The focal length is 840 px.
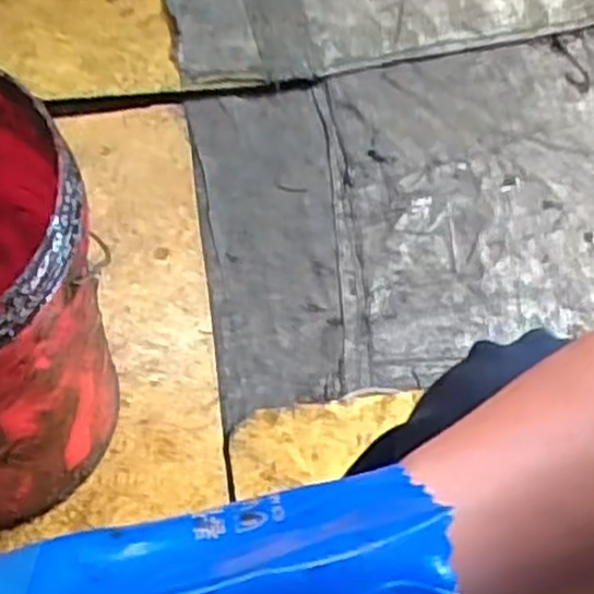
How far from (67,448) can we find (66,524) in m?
0.103

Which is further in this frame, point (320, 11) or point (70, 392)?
point (320, 11)

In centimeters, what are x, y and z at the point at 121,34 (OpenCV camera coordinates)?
(-23.5, -34.3, 115.8)

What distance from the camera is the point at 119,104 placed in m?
1.069

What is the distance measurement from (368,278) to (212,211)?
19.9 cm

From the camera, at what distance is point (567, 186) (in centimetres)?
101.7

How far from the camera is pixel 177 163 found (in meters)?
1.025

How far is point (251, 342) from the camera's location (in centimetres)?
91.4

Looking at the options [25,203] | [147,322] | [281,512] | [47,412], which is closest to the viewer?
[281,512]

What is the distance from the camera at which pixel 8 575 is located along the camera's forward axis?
232 millimetres

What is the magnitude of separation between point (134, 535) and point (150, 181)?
0.810 m

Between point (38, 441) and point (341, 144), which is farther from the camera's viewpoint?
point (341, 144)

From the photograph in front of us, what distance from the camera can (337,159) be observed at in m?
1.031

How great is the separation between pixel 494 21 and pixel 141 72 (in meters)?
0.449

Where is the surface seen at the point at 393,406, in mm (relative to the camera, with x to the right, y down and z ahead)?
(96, 112, 860)

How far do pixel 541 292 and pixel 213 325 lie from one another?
13.72 inches

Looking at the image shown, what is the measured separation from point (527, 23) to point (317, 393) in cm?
58.9

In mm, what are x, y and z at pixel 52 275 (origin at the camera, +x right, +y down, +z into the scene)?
(-172, -15, 587)

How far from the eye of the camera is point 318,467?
2.708 ft

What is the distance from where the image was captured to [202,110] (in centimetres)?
107.5

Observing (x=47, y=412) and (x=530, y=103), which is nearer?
(x=47, y=412)

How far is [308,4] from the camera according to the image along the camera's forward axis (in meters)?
1.147

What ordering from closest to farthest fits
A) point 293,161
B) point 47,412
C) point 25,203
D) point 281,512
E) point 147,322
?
point 281,512 → point 47,412 → point 25,203 → point 147,322 → point 293,161
